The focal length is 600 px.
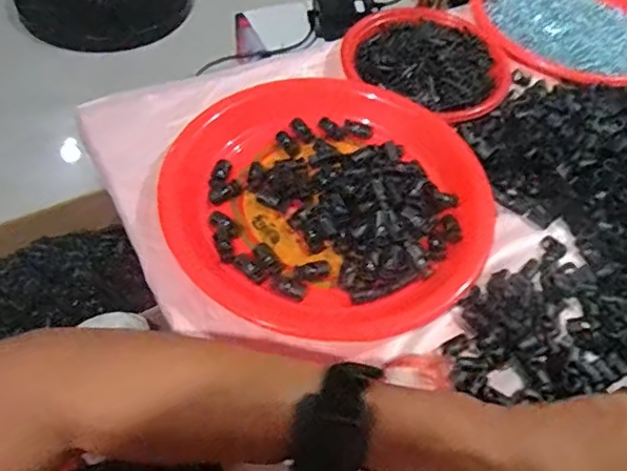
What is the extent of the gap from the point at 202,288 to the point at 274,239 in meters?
0.07

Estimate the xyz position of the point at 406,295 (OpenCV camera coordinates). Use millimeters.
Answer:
(68, 44, 439)

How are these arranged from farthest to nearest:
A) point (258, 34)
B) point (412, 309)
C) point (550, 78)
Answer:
point (258, 34)
point (550, 78)
point (412, 309)

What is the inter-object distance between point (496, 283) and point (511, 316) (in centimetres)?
3.0

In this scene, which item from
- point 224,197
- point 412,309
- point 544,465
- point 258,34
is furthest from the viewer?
point 258,34

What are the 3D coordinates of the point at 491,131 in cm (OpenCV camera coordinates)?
(15.9, -9.2, 53.4)

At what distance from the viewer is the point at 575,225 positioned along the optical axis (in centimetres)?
49.0

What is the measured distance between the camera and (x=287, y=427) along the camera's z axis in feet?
0.97

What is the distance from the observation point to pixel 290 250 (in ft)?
1.51

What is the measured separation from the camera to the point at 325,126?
0.54 m

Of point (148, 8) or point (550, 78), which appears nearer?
point (550, 78)

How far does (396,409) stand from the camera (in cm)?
28.9

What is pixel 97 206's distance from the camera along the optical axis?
0.89 m

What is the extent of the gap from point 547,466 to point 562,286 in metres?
0.21

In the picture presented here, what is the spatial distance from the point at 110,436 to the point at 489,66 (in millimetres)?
480

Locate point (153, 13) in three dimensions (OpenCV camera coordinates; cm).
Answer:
(-41.1, -57.0, 153.8)

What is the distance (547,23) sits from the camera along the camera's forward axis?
24.61 inches

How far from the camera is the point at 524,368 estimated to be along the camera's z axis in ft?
1.39

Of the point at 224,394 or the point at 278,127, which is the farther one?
the point at 278,127

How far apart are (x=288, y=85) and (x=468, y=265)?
231 mm

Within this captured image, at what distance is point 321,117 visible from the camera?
1.769 feet

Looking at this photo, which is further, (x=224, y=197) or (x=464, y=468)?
(x=224, y=197)

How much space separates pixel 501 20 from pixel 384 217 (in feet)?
1.00
